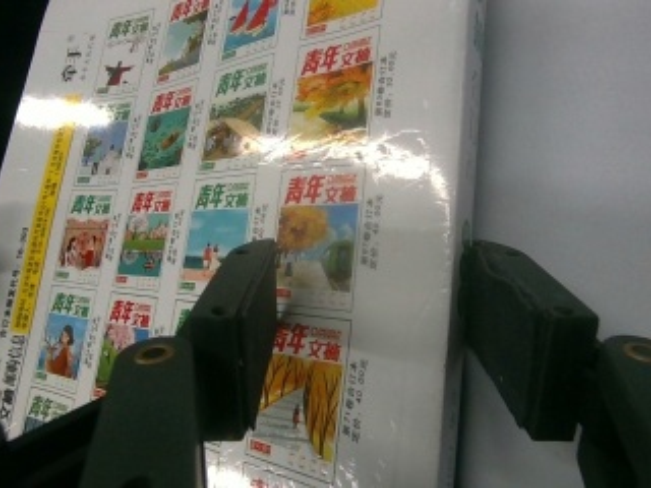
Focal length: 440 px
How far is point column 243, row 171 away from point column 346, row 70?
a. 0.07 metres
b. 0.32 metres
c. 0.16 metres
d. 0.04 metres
d

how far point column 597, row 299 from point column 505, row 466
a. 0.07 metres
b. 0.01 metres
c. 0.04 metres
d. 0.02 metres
c

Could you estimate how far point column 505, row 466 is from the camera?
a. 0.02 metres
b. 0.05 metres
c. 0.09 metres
c

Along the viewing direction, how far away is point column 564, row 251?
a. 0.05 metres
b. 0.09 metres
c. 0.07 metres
b

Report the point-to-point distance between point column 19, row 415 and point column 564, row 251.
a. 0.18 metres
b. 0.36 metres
a

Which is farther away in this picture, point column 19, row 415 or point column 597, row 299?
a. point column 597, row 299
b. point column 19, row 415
b

